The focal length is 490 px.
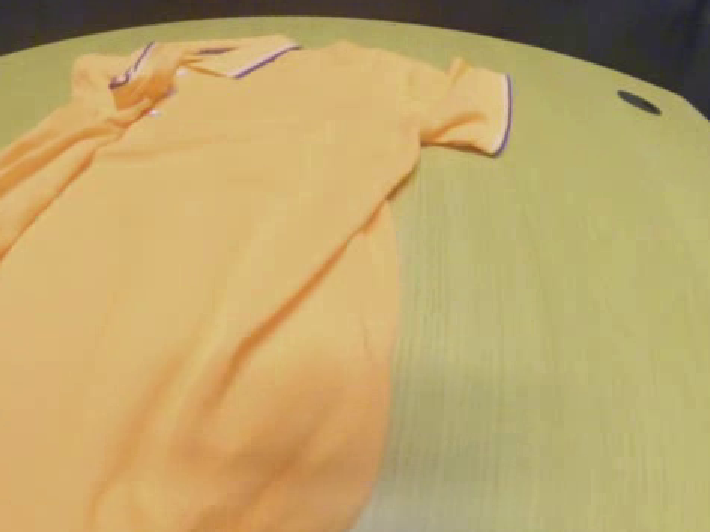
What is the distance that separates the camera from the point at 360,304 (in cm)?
19.2

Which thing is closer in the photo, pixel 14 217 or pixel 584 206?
pixel 14 217

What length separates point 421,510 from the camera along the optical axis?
13.3 cm

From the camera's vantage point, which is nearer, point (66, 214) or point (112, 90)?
point (66, 214)

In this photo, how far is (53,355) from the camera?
16.2 centimetres

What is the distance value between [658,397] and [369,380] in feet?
0.422

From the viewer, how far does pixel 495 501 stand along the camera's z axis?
137 mm

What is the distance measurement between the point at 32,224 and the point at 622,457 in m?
0.305

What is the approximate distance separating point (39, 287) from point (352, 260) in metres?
0.143

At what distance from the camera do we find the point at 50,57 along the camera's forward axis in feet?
1.662

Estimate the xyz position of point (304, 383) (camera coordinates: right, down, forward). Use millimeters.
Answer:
(-17, 46, 162)

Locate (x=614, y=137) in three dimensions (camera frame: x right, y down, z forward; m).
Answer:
(0.219, -0.135, 0.352)

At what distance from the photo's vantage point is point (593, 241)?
0.241 m

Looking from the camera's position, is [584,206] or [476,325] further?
[584,206]

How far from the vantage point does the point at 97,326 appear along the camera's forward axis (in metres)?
0.173

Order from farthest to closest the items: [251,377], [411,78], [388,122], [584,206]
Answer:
[411,78]
[388,122]
[584,206]
[251,377]

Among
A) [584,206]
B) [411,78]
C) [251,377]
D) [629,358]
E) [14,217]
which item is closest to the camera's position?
[251,377]

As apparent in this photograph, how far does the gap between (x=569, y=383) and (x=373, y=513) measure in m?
0.097

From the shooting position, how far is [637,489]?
0.141 metres

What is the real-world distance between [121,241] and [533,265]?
0.636 ft

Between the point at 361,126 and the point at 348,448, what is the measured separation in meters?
0.221

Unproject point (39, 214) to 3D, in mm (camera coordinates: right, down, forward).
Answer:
(-170, -44, 229)

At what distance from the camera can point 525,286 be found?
21.0 centimetres
